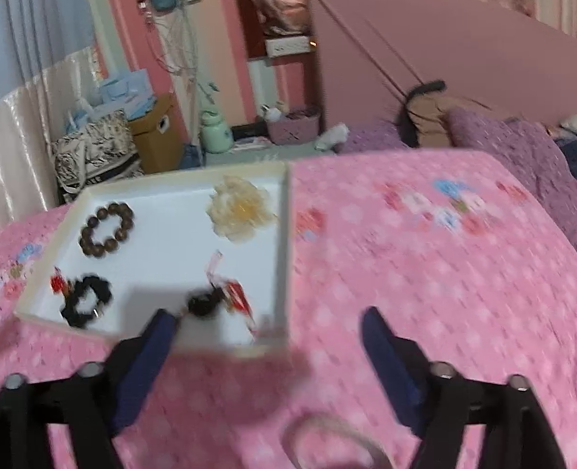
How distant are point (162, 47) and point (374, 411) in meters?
1.144

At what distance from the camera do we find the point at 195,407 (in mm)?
202

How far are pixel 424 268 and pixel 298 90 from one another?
3.136 feet

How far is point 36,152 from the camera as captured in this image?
47.4cm

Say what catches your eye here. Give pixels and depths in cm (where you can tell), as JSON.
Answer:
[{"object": "pink flower-print bedsheet", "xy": [432, 261], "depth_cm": 26.9}, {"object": "thin pale ring-shaped bangle", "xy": [336, 457]}]

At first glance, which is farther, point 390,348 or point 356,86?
point 356,86

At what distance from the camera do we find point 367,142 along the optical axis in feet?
2.924

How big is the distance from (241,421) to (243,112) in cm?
106.6

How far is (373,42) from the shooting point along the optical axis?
2.628 feet

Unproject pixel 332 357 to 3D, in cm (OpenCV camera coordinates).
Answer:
(3.7, 10.0, 22.4)

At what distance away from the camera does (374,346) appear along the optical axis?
9.6cm

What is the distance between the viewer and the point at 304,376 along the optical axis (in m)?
0.216

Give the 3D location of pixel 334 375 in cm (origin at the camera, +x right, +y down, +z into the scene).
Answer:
(3.8, 11.2, 21.3)

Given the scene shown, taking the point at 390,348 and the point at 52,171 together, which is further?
the point at 52,171

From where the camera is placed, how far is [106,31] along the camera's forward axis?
2.382 ft

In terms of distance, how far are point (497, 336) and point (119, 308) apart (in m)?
0.376

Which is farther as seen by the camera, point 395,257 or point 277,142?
point 277,142

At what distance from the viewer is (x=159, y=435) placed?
18.3cm
